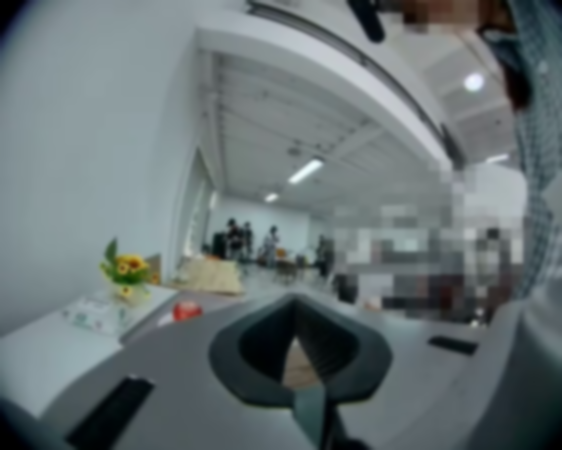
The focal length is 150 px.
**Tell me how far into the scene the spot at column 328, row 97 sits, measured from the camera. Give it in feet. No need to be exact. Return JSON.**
{"estimate_ft": 4}

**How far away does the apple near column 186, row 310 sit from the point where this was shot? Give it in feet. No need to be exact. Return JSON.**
{"estimate_ft": 1}

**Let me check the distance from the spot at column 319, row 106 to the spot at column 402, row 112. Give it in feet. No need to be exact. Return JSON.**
{"estimate_ft": 3}

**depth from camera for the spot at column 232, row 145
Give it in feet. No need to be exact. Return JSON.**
{"estimate_ft": 9}

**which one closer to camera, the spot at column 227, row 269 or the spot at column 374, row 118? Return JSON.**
{"estimate": "spot at column 374, row 118"}

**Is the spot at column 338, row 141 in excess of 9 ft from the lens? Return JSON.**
{"estimate": false}

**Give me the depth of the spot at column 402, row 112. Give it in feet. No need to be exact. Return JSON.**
{"estimate_ft": 4}

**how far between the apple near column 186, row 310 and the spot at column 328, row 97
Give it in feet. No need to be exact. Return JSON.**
{"estimate_ft": 7}

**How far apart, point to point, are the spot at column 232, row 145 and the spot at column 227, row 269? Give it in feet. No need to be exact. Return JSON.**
{"estimate_ft": 7}

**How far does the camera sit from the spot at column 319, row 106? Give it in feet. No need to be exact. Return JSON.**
{"estimate_ft": 5}

